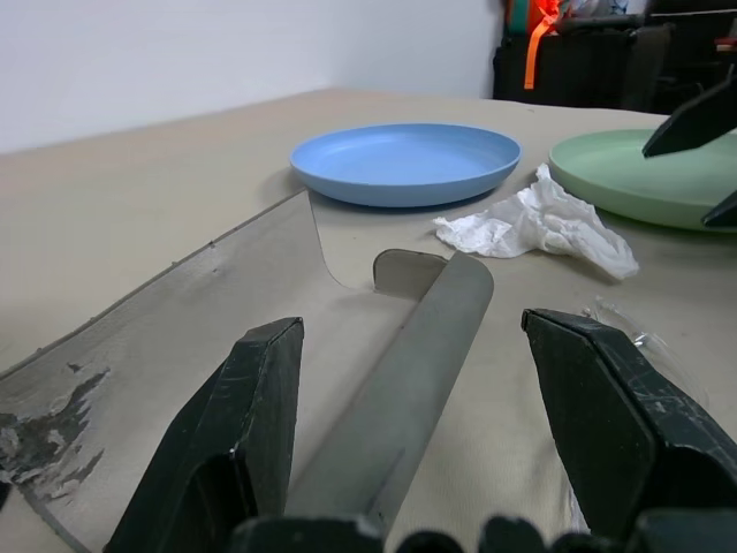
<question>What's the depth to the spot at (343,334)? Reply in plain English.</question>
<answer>Looking through the camera, the spot at (343,334) is about 200 mm away.</answer>
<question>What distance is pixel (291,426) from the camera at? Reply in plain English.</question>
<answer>From the viewpoint of this photo, pixel (291,426) is 96 mm away.</answer>
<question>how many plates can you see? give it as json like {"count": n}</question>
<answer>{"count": 2}</answer>
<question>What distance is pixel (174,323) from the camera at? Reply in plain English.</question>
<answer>The distance from the camera to pixel (174,323) is 154 mm.</answer>
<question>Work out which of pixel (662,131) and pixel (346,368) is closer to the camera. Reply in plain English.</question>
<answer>Between pixel (662,131) and pixel (346,368), the one closer to the camera is pixel (346,368).</answer>
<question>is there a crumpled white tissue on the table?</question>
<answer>yes, there is</answer>
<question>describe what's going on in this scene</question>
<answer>a dark gripper is reaching over a beige tabletop, with a worn grey sheet that's partly rolled up between its jaws. further back there's a blue plate, a green plate and some crumpled white tissue. behind the table you can see a pale wall and some dark items with a bright orange strap.</answer>
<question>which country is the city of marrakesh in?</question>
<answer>morocco</answer>
